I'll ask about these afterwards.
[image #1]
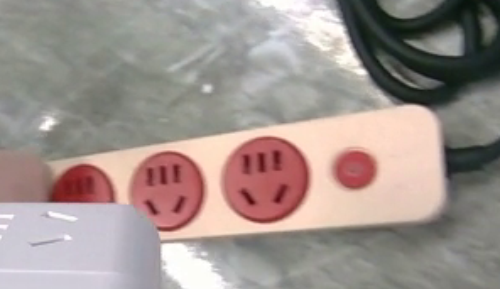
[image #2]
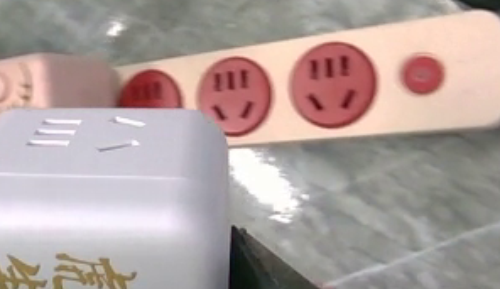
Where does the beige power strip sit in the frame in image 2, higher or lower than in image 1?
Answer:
Higher.
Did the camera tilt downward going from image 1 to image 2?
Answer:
Yes.
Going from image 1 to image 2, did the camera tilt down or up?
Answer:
Down.
